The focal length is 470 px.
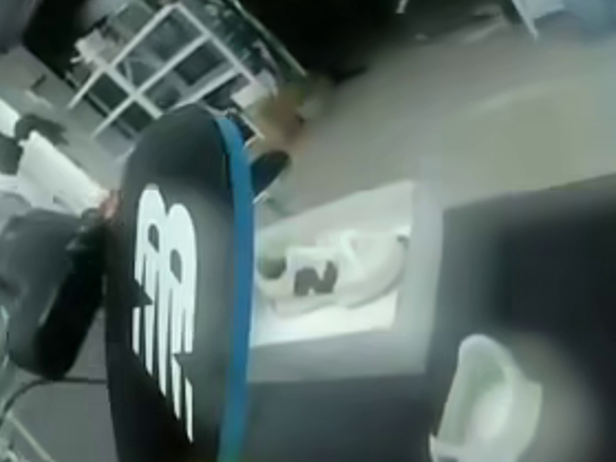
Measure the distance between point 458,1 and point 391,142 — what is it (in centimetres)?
186.9

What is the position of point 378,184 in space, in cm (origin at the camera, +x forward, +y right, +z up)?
(251.1, 38.5, 25.4)

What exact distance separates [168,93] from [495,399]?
4.42 metres

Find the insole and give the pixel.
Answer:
(175, 330)

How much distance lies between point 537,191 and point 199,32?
3.54 meters

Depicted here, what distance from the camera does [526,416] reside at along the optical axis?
0.44 metres

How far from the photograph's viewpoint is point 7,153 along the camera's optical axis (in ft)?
13.16

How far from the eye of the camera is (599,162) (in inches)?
63.42

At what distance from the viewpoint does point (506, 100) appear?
2262mm

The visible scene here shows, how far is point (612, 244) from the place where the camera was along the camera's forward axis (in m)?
0.52

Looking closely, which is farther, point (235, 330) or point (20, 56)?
point (20, 56)

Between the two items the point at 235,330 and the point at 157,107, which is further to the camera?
the point at 157,107

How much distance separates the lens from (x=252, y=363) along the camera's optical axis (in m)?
0.73

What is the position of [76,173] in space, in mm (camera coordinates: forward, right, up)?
(4532, -2428, 678)

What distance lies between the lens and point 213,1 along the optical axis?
311.9cm

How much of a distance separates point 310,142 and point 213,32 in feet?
3.70

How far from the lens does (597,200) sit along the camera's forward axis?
0.58 metres

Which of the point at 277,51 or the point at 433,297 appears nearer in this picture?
the point at 433,297
